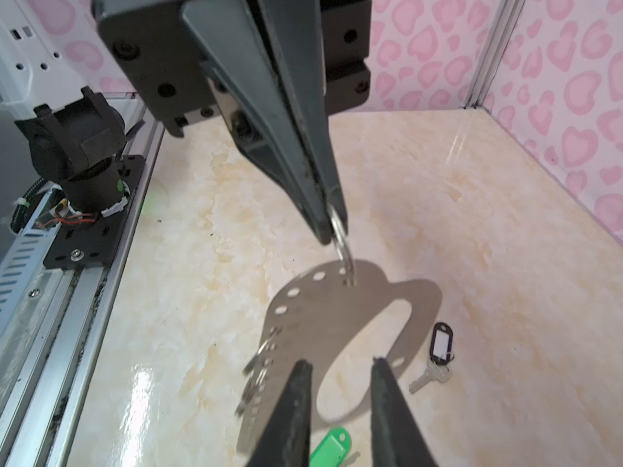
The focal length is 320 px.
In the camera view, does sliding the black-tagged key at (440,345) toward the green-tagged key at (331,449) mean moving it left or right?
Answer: left
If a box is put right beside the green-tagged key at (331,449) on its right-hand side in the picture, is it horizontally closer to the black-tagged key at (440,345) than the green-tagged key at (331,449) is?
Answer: yes
